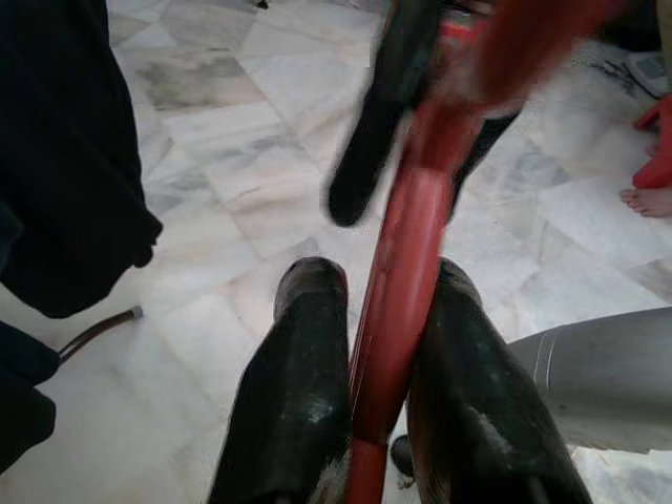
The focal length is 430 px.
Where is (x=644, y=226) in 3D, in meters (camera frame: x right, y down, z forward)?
(0.829, -0.071, 1.149)

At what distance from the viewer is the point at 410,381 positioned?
7.0 cm

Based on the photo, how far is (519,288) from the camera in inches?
39.83

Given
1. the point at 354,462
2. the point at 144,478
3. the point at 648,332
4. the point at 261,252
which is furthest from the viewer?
the point at 261,252

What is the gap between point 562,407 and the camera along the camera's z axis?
0.32m

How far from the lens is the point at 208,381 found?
2.775 feet

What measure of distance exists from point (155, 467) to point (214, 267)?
16.33 inches

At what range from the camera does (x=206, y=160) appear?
114.1 centimetres

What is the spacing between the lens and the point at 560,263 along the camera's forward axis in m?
1.06

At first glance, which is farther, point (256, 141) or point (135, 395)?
point (256, 141)

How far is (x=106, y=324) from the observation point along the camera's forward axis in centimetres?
81.8

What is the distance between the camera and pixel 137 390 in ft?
2.73

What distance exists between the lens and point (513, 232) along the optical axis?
3.604 feet

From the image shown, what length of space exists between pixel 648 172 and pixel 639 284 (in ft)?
1.20

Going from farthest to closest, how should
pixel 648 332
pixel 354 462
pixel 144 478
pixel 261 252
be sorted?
1. pixel 261 252
2. pixel 144 478
3. pixel 648 332
4. pixel 354 462

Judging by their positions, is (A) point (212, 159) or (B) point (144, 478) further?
(A) point (212, 159)

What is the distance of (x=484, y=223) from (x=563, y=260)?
0.703 ft

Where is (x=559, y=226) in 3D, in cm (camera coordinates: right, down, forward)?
(58.3, -6.9, 112.5)

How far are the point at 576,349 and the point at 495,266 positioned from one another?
0.75 metres

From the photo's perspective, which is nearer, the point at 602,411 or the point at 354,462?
the point at 354,462

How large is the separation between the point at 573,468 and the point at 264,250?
0.97 m

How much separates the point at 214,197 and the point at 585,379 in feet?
3.10

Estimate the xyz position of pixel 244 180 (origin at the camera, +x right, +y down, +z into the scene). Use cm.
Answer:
(-25.0, -18.8, 111.3)
